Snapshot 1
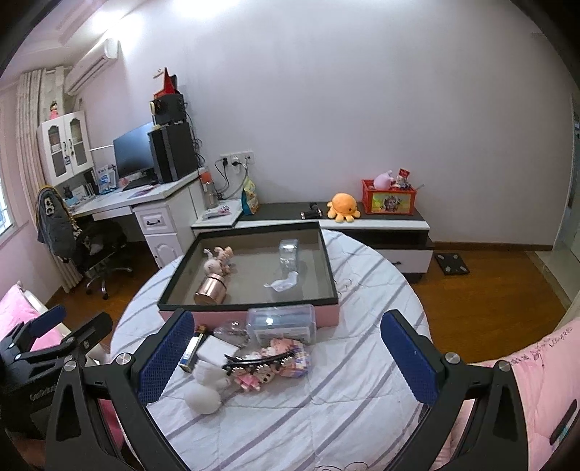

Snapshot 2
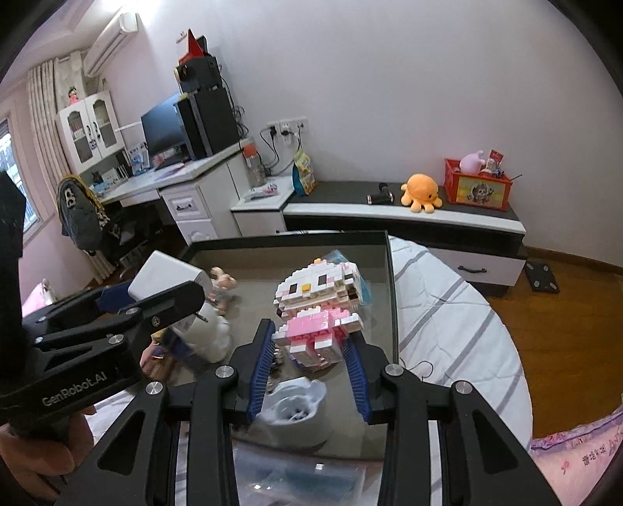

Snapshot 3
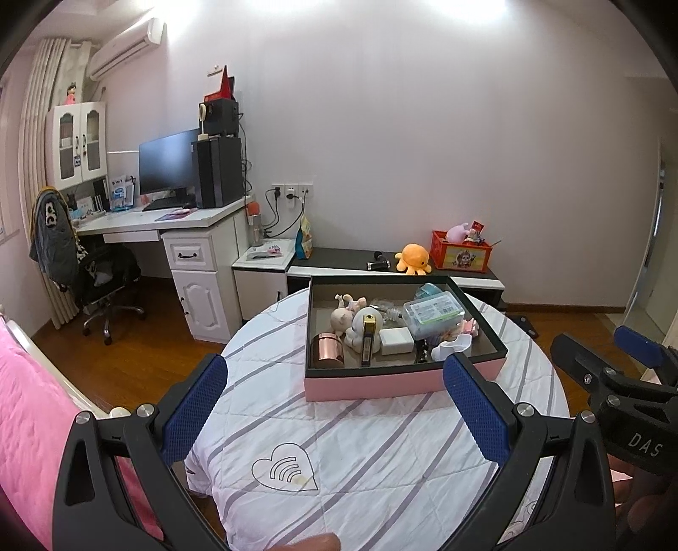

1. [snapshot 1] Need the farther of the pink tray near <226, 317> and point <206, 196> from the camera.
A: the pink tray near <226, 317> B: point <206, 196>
B: point <206, 196>
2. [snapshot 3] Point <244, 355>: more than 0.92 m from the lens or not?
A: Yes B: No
B: No
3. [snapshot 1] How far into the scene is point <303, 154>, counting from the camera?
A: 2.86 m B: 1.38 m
B: 1.38 m
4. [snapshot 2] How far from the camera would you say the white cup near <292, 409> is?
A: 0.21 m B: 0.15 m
B: 0.15 m
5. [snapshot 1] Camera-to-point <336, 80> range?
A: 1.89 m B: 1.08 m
B: 1.08 m
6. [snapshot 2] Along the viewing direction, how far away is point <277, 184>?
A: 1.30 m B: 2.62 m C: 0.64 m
A: 1.30 m
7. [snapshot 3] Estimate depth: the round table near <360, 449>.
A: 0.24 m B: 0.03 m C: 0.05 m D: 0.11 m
A: 0.24 m
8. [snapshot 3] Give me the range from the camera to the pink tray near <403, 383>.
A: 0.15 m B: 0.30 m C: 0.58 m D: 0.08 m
B: 0.30 m
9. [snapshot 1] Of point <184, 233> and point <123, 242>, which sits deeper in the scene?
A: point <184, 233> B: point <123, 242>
B: point <123, 242>
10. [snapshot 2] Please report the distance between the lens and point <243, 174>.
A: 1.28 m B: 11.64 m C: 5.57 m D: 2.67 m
A: 1.28 m
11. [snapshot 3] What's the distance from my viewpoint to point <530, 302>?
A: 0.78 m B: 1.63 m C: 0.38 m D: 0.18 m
B: 1.63 m
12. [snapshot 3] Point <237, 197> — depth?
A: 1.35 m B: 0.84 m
A: 1.35 m
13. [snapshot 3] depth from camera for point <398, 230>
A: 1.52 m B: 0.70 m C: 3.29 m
A: 1.52 m
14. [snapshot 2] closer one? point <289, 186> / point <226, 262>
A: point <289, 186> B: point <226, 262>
B: point <226, 262>
